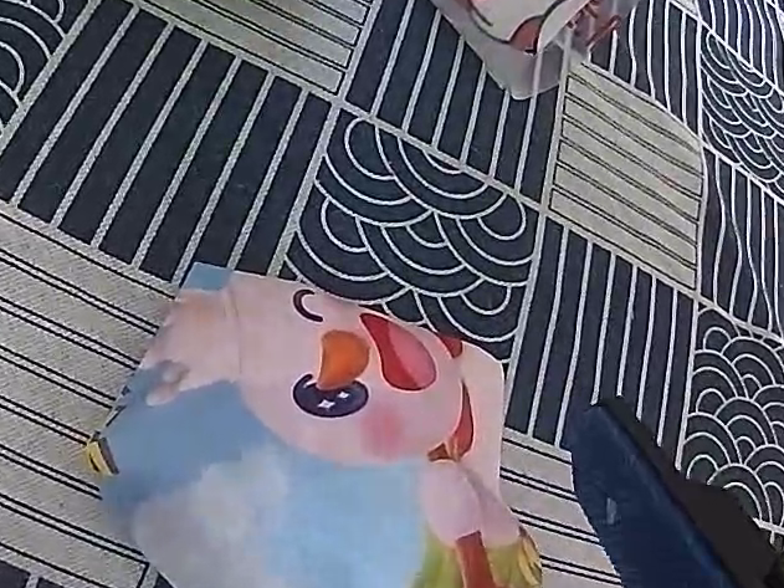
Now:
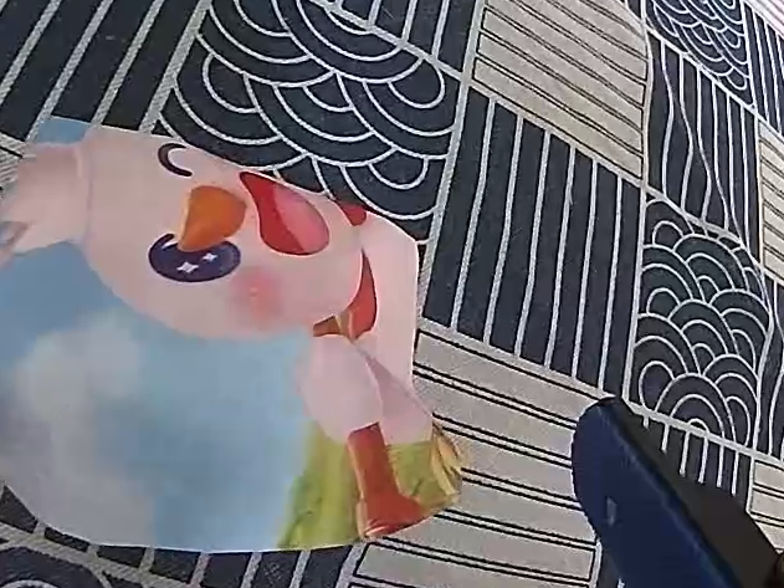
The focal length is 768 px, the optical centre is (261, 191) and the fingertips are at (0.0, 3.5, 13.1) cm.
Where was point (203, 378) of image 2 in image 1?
[338, 497]
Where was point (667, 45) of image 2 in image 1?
[721, 158]
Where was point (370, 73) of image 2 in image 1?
[462, 210]
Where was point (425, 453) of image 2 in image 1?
[514, 552]
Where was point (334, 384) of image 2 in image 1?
[443, 498]
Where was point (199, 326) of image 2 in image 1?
[336, 454]
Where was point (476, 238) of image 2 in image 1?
[551, 354]
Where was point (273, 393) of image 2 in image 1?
[397, 509]
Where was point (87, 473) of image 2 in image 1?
[245, 571]
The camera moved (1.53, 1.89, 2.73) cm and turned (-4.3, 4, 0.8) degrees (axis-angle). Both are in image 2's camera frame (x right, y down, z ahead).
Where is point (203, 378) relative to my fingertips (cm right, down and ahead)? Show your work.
Same point in image 1: (338, 497)
Lens distortion: too large to triangulate
Depth by eye ≈ 11.5 cm
Right of the camera = (x - centre x) · depth / focal length = (203 - 261) · 11.5 / 768 = -0.9 cm
Down from the camera = (y - centre y) · depth / focal length = (378 - 191) · 11.5 / 768 = 2.8 cm
From the fingertips = (right, down, depth) - fingertips = (-0.9, 2.8, 11.5) - (0.0, 3.5, 13.1) = (-0.9, -0.7, -1.6) cm
Between the fingers? yes
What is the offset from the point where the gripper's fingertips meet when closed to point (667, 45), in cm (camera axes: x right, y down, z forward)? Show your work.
Same point in image 1: (721, 158)
Lens distortion: too large to triangulate
Depth by eye ≈ 26.6 cm
Right of the camera ≈ 15.9 cm
Down from the camera ≈ -5.7 cm
From the fingertips = (right, down, depth) - fingertips = (15.9, -5.7, 26.6) - (0.0, 3.5, 13.1) = (15.9, -9.2, 13.5) cm
Between the fingers? no
